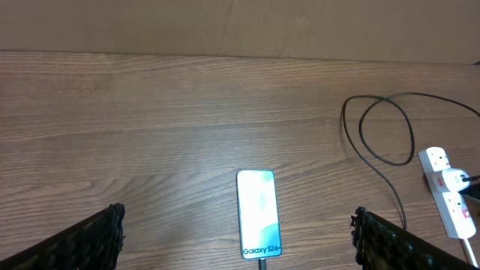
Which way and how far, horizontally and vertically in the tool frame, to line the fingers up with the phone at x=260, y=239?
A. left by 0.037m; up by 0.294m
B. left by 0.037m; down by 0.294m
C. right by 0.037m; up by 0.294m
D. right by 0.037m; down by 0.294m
D. right by 0.037m; down by 0.294m
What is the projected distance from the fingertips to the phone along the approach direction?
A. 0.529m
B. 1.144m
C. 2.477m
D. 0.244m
D. 0.244m
